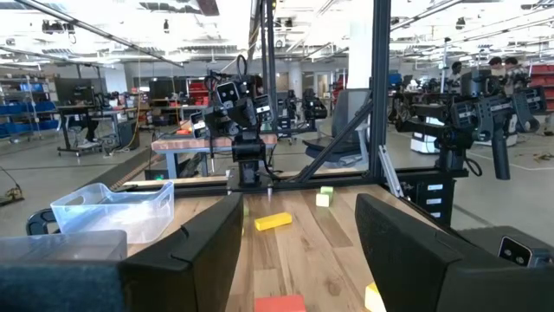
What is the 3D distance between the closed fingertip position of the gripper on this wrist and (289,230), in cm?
46.3

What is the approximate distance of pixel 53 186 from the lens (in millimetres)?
3550

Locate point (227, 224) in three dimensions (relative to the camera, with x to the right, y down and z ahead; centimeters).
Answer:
(-1.5, 1.9, 8.0)

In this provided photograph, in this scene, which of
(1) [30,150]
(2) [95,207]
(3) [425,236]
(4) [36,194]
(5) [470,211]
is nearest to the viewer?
(3) [425,236]

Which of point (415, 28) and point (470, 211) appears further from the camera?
point (415, 28)

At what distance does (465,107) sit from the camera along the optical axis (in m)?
0.756

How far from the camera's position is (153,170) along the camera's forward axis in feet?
8.478

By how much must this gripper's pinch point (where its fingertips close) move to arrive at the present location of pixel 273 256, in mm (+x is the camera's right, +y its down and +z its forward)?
(-20, 145, 358)

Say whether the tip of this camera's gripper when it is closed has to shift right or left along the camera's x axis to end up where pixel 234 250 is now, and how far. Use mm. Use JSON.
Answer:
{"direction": "left", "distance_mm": 24}

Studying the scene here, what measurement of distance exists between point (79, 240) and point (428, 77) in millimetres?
5303

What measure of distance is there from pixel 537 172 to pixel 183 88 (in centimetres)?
537.2

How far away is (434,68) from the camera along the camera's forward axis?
4638 mm

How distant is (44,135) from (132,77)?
244.4 cm

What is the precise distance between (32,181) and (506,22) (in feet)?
24.122

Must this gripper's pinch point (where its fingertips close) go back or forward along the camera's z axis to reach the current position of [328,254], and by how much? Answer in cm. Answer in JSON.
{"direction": "forward", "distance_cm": 35.7}

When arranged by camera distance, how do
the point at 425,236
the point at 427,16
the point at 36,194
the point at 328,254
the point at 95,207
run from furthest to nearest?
the point at 427,16 > the point at 36,194 > the point at 95,207 > the point at 328,254 > the point at 425,236

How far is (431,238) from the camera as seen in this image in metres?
0.070

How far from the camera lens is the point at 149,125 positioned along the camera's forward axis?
16.552 ft

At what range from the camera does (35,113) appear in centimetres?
466.8

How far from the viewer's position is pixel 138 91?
191.27 inches

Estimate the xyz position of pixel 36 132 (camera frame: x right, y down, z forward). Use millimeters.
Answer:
(-4428, -483, 5069)

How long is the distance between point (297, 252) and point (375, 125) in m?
0.451

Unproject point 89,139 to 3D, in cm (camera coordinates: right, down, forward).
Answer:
(-346.5, -35.7, 508.5)

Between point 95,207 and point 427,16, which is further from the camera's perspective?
point 427,16

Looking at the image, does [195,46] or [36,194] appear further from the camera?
[195,46]

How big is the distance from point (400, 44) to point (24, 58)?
628.8 centimetres

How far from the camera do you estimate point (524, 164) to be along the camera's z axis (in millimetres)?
3841
